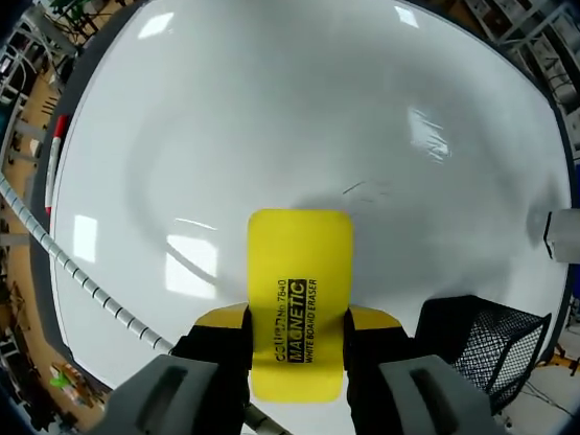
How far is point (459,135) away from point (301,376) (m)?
0.24 m
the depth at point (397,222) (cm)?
15 cm
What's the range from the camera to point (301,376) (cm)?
8 cm
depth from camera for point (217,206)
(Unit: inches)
6 in
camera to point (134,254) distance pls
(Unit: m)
0.15 m
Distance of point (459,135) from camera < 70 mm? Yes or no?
no
